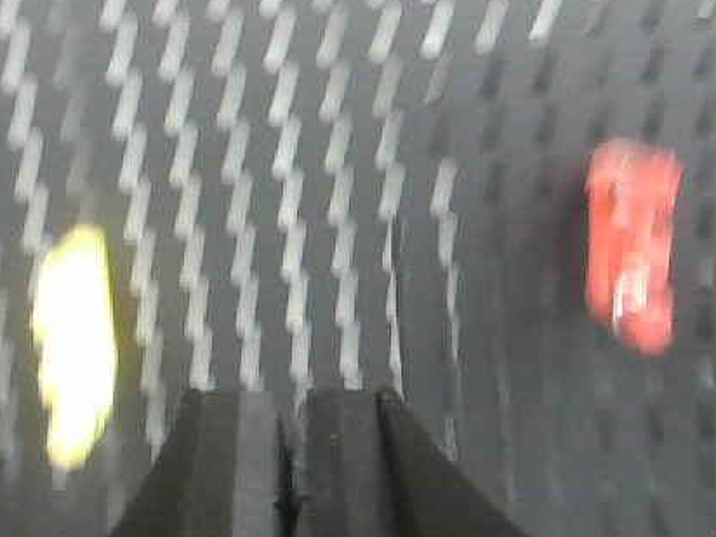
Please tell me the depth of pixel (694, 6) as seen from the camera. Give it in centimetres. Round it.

27 cm

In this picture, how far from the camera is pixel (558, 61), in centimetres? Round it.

27 cm

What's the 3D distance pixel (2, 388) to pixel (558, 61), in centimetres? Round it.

20 cm

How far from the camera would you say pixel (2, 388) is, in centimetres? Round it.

27 cm

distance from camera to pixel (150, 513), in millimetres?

85 mm

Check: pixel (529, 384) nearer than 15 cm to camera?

nope

